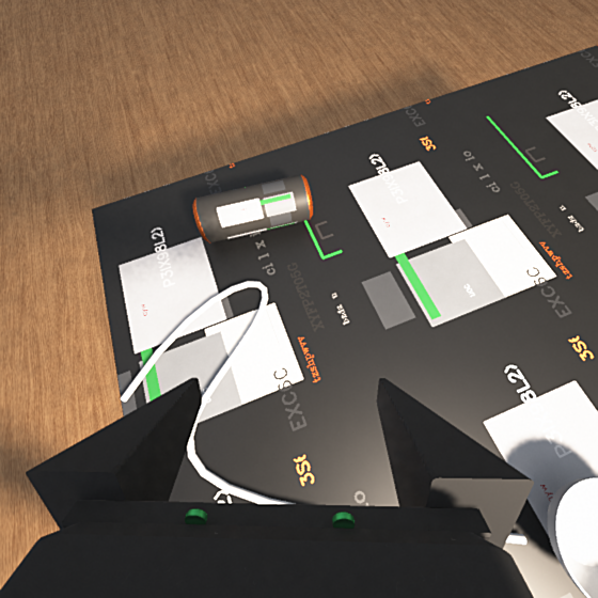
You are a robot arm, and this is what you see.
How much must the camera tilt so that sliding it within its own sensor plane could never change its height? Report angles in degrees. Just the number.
20
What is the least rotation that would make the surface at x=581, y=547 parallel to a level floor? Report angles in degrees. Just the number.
0
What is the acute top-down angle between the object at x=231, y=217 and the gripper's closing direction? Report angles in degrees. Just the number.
14
